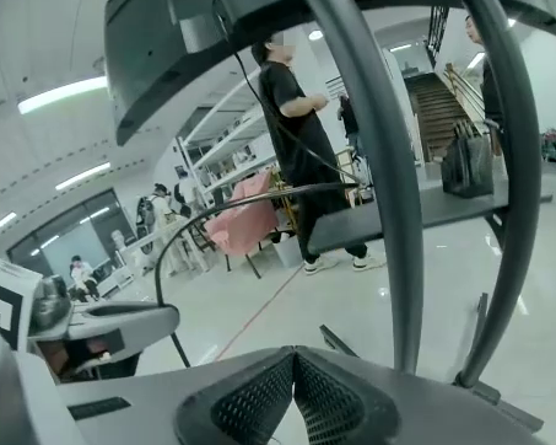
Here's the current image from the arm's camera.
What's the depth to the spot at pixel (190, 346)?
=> 104.6 cm
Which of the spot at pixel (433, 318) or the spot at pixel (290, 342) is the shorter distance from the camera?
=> the spot at pixel (433, 318)
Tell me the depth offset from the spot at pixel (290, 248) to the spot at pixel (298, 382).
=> -150.0 cm
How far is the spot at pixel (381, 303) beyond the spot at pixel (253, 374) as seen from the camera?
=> 76.3 cm
